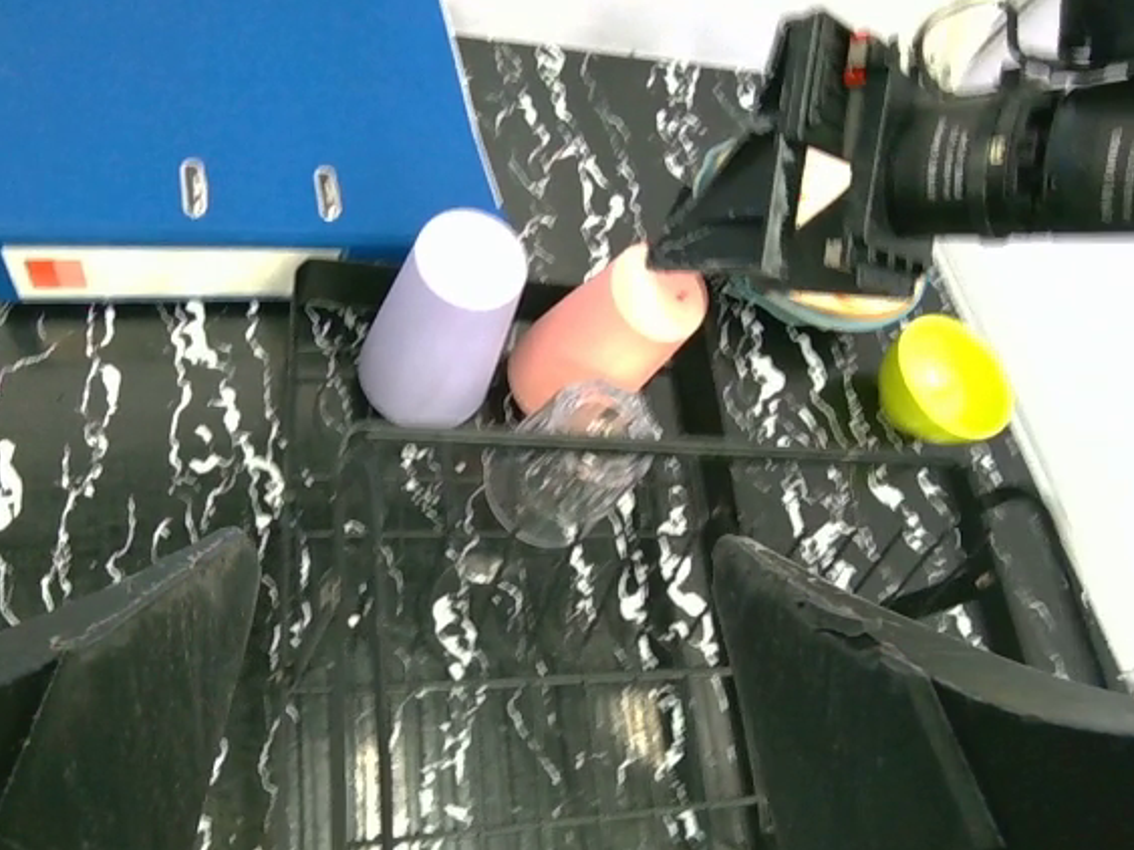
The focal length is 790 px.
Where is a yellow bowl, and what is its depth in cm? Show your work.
Location: (945, 387)
Endpoints: (879, 378), (1006, 378)
Size in the image = 1006 − 879 = 127 px
True size ≈ 10.9 cm
Distance from the camera = focal length × true size / size in the image = 790 × 10.9 / 127 = 67.8 cm
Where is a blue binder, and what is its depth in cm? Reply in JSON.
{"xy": [180, 115], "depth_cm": 48.6}
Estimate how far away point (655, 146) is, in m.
0.72
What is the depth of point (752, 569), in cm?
13.0
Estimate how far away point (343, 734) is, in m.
0.45
